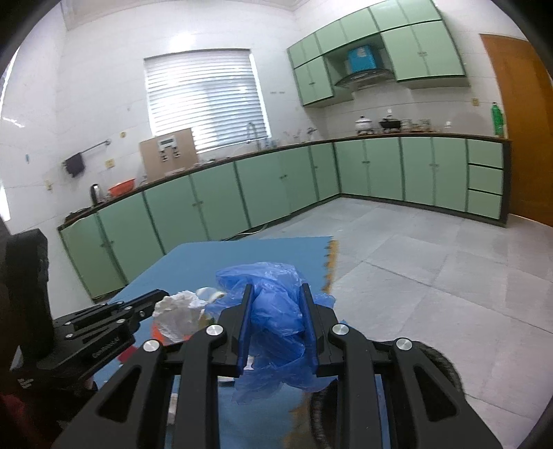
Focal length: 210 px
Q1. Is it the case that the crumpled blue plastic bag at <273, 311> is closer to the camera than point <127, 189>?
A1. yep

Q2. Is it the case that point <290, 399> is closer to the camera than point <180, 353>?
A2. nope

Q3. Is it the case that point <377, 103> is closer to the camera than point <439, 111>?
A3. nope

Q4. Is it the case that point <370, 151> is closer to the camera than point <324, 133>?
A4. yep

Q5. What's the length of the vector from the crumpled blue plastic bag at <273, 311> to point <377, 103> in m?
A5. roughly 3.01 m

